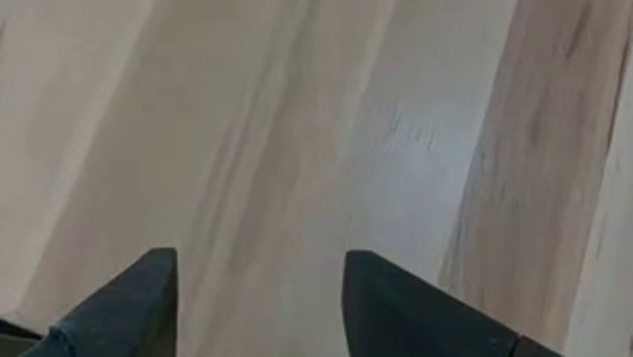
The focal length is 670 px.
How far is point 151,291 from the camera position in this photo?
0.084 m

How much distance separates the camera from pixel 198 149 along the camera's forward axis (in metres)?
0.242

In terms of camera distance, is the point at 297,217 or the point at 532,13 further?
the point at 532,13

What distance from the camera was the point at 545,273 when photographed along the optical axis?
23.9cm

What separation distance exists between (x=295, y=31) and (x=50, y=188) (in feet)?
0.362

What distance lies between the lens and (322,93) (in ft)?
0.828

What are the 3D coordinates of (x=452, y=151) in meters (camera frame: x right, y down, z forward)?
(0.047, -0.010, 0.249)

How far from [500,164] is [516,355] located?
18.1 centimetres

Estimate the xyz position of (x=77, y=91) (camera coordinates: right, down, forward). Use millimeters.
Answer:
(-92, -33, 245)

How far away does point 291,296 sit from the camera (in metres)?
0.230

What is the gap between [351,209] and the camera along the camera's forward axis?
0.788 ft

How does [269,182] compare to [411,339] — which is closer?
[411,339]

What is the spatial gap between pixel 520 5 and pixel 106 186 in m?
0.171

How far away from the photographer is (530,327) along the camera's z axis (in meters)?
0.233

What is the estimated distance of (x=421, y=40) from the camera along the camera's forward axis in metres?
0.261

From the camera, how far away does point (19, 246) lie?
0.742 ft

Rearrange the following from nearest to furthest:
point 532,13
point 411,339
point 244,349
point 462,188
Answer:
point 411,339 < point 244,349 < point 462,188 < point 532,13

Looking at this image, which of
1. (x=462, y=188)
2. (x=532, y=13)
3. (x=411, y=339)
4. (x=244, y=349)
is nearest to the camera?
(x=411, y=339)

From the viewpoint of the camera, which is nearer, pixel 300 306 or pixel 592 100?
pixel 300 306

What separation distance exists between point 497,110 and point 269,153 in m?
0.085

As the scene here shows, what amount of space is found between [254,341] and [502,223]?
0.308 feet

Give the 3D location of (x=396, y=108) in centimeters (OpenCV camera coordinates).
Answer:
(2.8, -2.6, 25.3)

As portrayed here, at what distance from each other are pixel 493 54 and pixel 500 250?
7.4 centimetres
